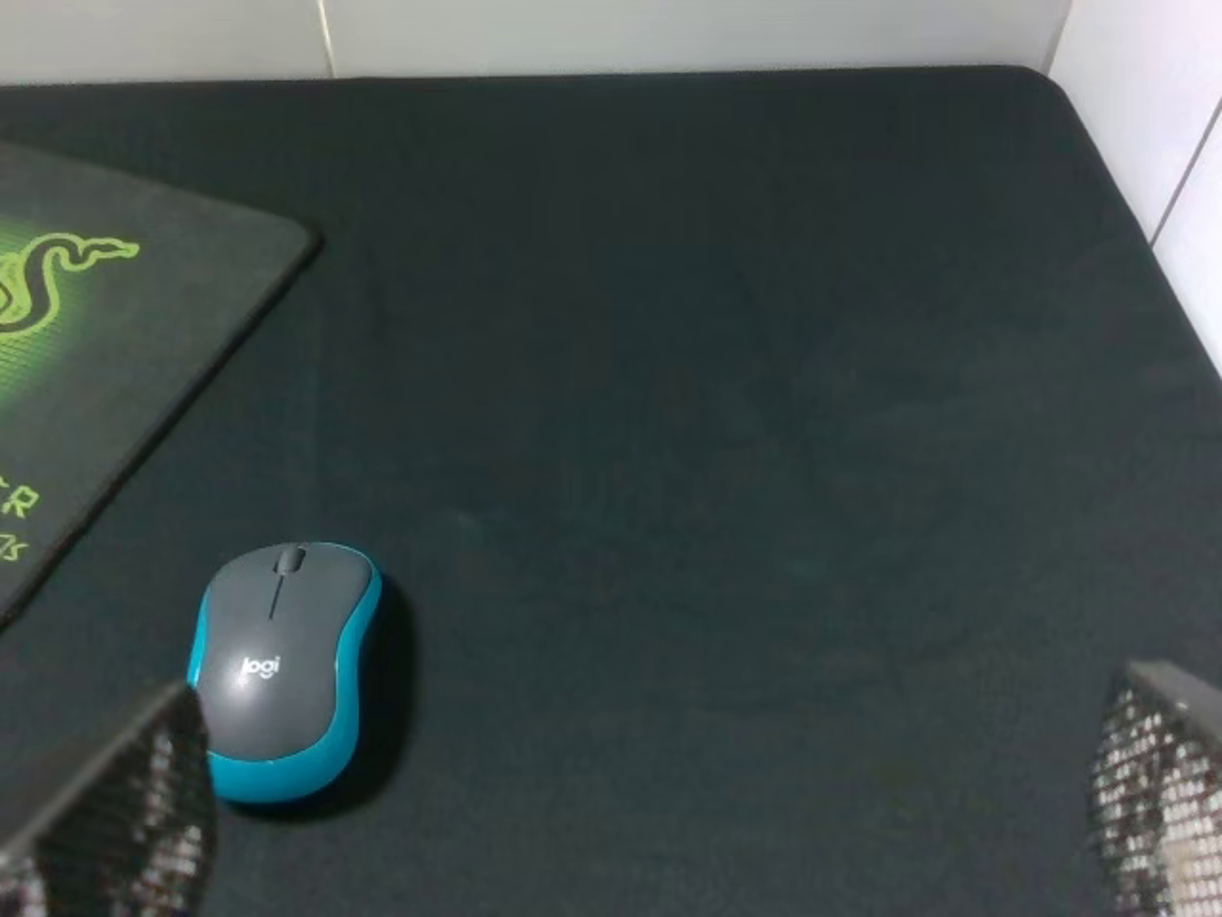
The camera is separated from the mouse at [289, 665] by 365 mm.
The real-world length of the mouse at [289, 665] comes to approximately 88 mm.
Measured across, the mouse at [289, 665] comes to 55 mm.
